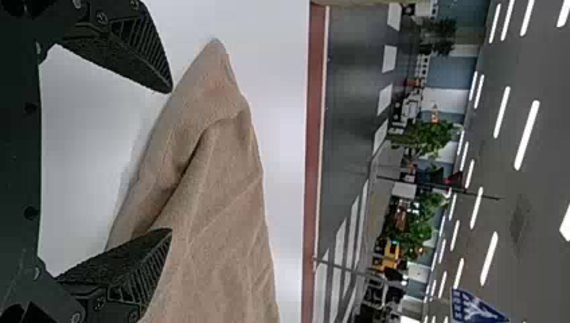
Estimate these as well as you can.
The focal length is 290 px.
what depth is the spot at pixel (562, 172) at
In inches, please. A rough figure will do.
Close to 149 inches.
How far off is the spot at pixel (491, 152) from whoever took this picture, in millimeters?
Roughly 7577 millimeters.
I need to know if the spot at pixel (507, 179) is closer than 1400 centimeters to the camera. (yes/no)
Yes
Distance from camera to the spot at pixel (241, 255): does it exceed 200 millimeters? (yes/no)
Yes
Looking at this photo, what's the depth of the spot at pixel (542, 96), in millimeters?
4917 millimeters.
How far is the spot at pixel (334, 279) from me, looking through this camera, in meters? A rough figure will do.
Around 4.90 meters.
